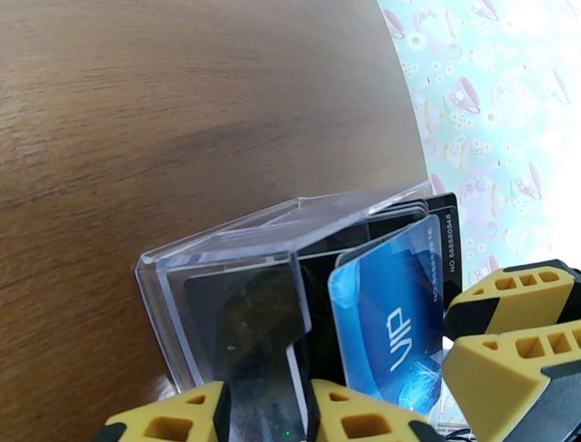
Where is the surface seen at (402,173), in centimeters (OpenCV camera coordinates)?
(12.4, -5.3, 33.8)

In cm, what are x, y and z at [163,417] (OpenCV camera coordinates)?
(-3.0, 4.8, 6.3)

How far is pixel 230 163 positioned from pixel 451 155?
500 millimetres

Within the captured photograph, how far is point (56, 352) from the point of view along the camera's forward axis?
0.063 meters

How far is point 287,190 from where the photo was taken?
154 millimetres

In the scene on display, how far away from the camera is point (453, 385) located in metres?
0.089

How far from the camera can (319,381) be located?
0.277 ft

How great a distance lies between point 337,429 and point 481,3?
24.76 inches

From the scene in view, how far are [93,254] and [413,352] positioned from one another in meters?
0.108

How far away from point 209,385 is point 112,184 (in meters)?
0.064

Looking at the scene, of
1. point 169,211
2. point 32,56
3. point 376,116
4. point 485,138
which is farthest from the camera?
point 485,138

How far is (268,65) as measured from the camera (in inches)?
5.96

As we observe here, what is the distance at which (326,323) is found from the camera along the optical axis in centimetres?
8.2

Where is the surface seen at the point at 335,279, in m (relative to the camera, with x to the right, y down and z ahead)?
(0.011, 0.014, 0.076)

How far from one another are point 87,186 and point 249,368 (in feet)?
0.223

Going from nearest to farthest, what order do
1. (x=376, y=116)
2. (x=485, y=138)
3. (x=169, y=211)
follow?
(x=169, y=211)
(x=376, y=116)
(x=485, y=138)

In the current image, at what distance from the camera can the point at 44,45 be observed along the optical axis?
0.062m

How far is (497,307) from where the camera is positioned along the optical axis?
102mm

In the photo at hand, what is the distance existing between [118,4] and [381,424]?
0.505 feet

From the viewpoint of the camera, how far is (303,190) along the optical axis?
16.5cm

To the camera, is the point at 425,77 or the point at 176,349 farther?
the point at 425,77

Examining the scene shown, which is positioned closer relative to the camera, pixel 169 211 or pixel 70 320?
pixel 70 320

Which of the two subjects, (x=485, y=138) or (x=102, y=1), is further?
(x=485, y=138)
